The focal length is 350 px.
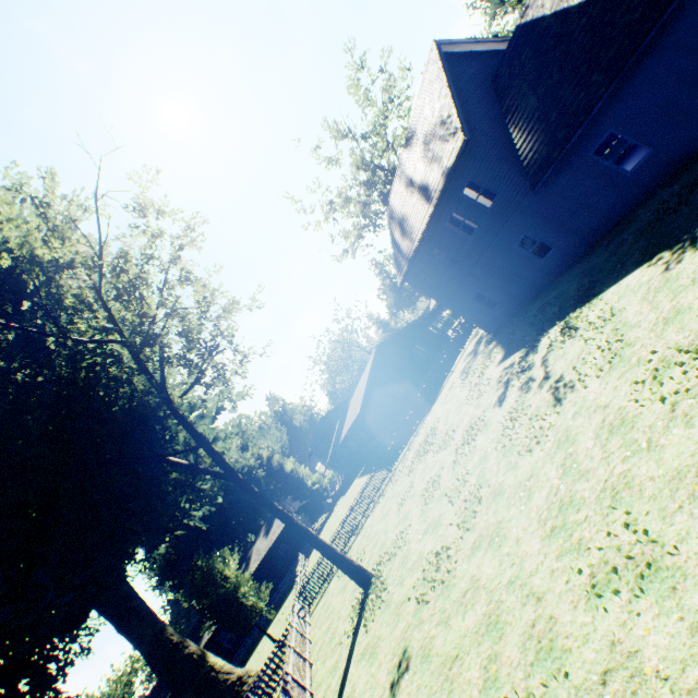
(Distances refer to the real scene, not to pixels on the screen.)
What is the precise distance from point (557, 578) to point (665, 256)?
27.0 ft

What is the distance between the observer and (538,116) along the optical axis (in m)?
13.9

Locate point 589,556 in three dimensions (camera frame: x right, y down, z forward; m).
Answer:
(3.72, 3.21, 5.40)

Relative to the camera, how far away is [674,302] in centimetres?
734

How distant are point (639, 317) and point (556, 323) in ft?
15.6

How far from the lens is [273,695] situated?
1692cm

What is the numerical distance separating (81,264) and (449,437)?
16106 millimetres

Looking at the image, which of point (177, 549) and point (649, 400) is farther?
point (177, 549)

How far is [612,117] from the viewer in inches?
452

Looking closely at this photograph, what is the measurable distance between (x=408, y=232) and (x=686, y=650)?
21133 millimetres

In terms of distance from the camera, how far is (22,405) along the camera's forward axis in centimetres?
1144

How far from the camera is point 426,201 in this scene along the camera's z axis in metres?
18.7

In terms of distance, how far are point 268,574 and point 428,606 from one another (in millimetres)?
38919

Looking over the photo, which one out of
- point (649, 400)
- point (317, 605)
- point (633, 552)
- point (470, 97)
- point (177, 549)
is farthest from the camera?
point (177, 549)

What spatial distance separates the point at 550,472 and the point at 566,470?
0.52 m

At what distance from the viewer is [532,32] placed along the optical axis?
14.0m

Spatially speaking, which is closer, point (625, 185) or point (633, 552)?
point (633, 552)

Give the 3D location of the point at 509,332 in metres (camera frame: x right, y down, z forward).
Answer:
(8.69, -0.91, 18.86)

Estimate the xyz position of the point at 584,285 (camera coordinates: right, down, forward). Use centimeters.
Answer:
(863, -234, 1282)

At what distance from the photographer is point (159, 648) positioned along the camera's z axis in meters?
21.8

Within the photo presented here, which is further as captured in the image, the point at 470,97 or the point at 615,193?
the point at 470,97

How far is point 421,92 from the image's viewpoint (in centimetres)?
1884

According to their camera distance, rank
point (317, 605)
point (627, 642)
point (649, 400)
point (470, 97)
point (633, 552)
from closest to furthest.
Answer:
1. point (627, 642)
2. point (633, 552)
3. point (649, 400)
4. point (470, 97)
5. point (317, 605)
